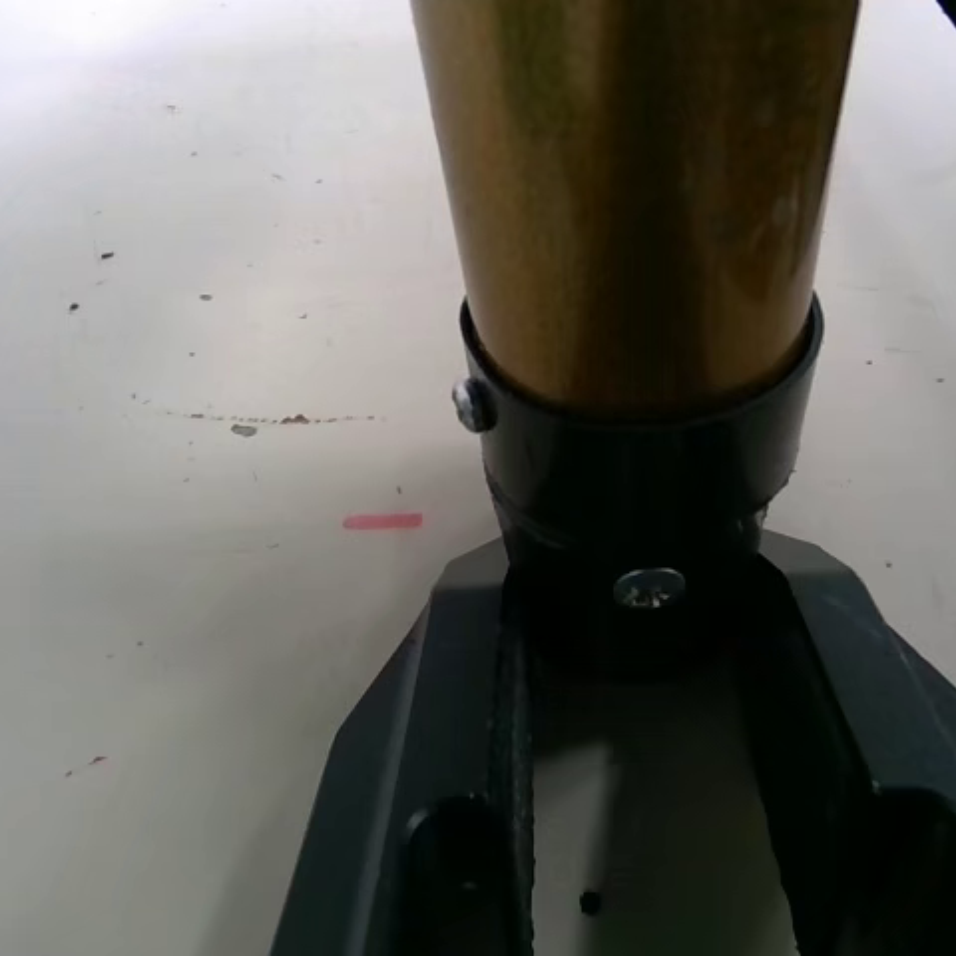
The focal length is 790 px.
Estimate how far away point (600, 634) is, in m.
0.079
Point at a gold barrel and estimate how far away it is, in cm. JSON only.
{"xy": [600, 267], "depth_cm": 5.4}
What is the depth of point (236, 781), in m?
0.089
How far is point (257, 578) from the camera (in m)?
0.106
